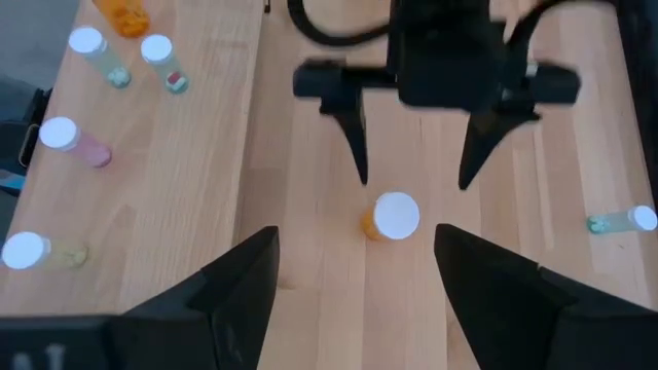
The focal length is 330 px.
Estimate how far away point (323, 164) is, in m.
0.395
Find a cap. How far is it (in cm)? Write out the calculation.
Pixel: (396, 207)
Edge pixels: (396, 192), (396, 238)
Span in pixels = 238 − 192 = 46 px
Physical span ≈ 4.4 cm
Depth = focal length × physical span ÷ span in pixels = 330 × 4.4 ÷ 46 = 31.6 cm
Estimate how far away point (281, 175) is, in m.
0.386
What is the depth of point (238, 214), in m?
0.338
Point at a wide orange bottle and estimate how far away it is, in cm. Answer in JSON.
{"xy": [136, 25], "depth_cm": 35.1}
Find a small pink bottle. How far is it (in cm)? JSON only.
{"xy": [63, 137], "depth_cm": 26.3}
